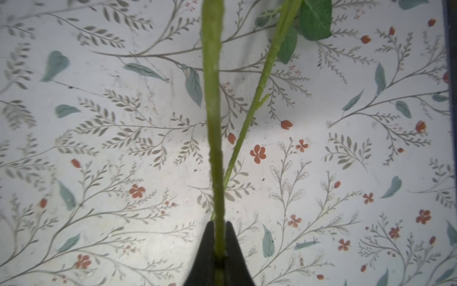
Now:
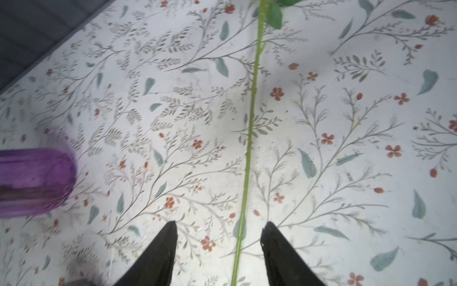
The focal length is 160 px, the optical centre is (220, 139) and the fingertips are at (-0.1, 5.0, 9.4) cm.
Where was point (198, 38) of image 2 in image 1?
[164, 16]
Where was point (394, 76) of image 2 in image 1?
[372, 174]
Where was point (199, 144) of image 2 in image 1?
[140, 192]
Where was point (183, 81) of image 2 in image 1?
[126, 84]
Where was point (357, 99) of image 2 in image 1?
[334, 187]
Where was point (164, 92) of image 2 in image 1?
[86, 91]
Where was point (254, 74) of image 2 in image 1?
[238, 116]
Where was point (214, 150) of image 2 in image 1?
[161, 206]
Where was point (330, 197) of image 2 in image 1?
[278, 278]
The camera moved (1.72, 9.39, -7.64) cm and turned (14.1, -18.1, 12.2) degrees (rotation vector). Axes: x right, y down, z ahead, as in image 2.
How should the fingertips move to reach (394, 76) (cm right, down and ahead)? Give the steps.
Same point in image 1: (372, 174)
Lens distortion: small
Without the rotation = (372, 174) rotated by (-14.1, 18.1, -12.2) degrees = (555, 187)
Parallax in x = 555 − 394 = 161 px
Pixels from centre = 555 − 220 = 335 px
Depth = (focal length × move right − pixels from centre × move ahead) / parallax = (160 × 1.72 − 335 × (-7.64)) / 161 = (275.2 − (-2559.4)) / 161 = 2834.6 / 161 = 17.6 cm
Right of the camera ≈ 19.3 cm
Down from the camera ≈ -6.4 cm
From the fingertips = (right, down, depth) − fingertips = (19.3, -6.4, 17.6) − (-0.1, 5.0, 9.4) = (19.4, -11.4, 8.2) cm
Between the fingers? no
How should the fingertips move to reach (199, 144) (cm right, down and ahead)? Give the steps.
Same point in image 1: (140, 192)
Lens distortion: small
Without the rotation = (140, 192) rotated by (-14.1, 18.1, -12.2) degrees = (207, 245)
Parallax in y = 245 − 144 = 101 px
Pixels from centre = 245 − 139 = 106 px
Depth = (focal length × move down − pixels from centre × move ahead) / parallax = (160 × 9.39 − 106 × (-7.64)) / 101 = (1502.4 − (-809.84)) / 101 = 2312.24 / 101 = 22.9 cm
Right of the camera = (x − centre x) × depth / focal length = (199 − 220) × 22.9 / 160 = -3.0 cm
Down from the camera = (y − centre y) × depth / focal length = (144 − 139) × 22.9 / 160 = 0.7 cm
From the fingertips = (right, down, depth) − fingertips = (-3.0, 0.7, 22.9) − (-0.1, 5.0, 9.4) = (-2.9, -4.3, 13.5) cm
Between the fingers? no
